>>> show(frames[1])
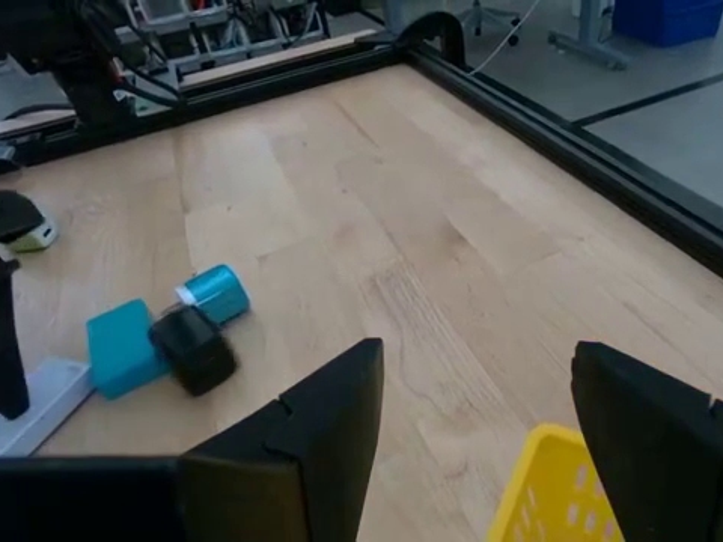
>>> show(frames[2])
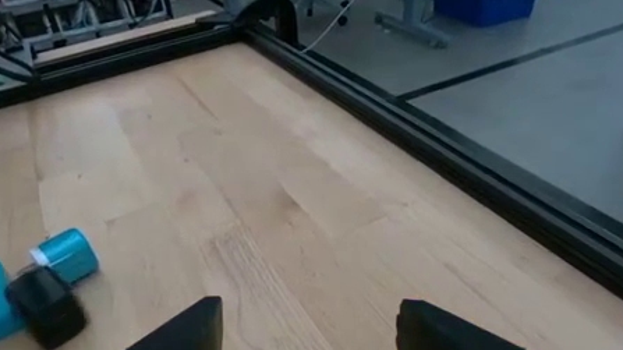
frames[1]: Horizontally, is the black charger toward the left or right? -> left
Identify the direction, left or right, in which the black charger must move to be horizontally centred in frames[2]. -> right
